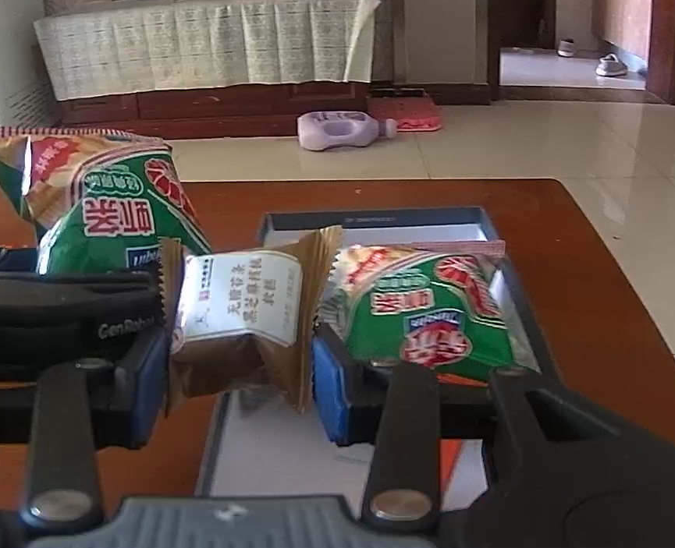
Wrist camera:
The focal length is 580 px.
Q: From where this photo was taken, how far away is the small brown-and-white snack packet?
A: 0.13 m.
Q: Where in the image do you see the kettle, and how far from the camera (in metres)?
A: Not found.
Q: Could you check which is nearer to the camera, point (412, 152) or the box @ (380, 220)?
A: The box @ (380, 220).
